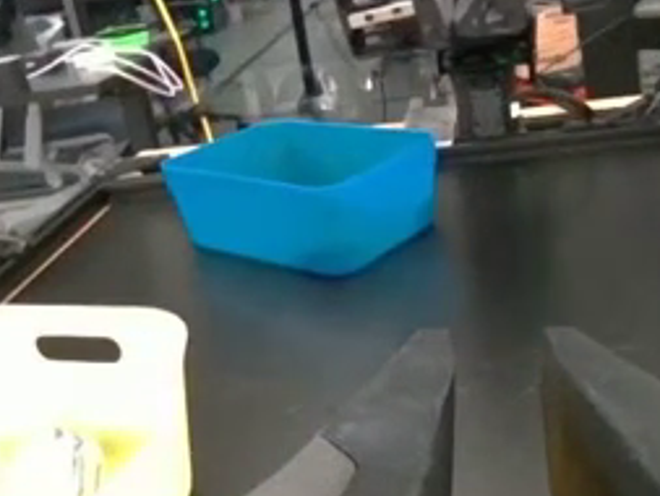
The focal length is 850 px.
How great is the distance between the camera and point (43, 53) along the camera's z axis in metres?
2.287

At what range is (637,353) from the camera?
410 mm

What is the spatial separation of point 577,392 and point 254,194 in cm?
50.1

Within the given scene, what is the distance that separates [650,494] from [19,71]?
7.789 feet

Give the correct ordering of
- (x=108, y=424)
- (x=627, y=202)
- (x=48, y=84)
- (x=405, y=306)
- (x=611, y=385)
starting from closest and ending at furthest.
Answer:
(x=611, y=385) → (x=108, y=424) → (x=405, y=306) → (x=627, y=202) → (x=48, y=84)

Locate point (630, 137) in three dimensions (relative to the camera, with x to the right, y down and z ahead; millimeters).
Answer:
(258, -95, 702)

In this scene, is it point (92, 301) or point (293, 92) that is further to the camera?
point (293, 92)

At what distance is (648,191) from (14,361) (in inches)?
16.96

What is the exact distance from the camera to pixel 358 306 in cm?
51.3

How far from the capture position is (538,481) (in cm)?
33.8

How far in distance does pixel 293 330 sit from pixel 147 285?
5.69 inches

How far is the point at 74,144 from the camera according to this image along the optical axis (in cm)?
310.4

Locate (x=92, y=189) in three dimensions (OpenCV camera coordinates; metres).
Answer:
(-0.216, -0.055, 0.803)

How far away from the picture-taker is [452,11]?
0.526 meters

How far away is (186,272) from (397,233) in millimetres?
152

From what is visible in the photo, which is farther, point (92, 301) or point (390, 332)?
point (92, 301)

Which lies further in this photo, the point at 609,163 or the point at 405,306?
the point at 609,163

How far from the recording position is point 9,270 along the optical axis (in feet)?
2.121

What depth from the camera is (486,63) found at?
2.270 feet

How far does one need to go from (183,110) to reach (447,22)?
1.914m

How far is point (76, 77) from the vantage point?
2.235 meters

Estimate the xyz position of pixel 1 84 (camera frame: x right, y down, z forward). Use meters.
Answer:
(-0.829, -0.417, 2.221)

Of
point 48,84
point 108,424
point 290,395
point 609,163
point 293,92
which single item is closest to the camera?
point 108,424
